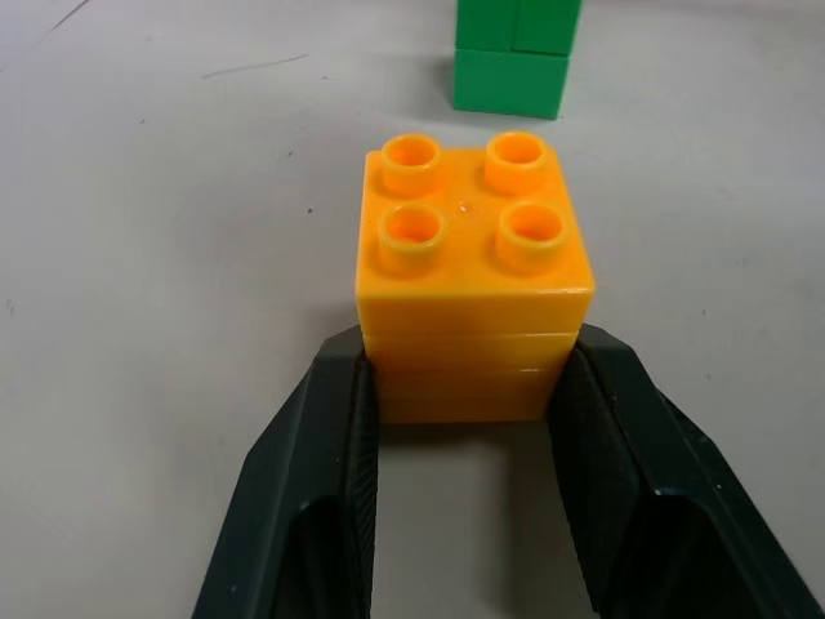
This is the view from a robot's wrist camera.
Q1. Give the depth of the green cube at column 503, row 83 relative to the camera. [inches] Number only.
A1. 5.7

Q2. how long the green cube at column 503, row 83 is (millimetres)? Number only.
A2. 30

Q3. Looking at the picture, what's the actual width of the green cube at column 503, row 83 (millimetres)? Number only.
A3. 17

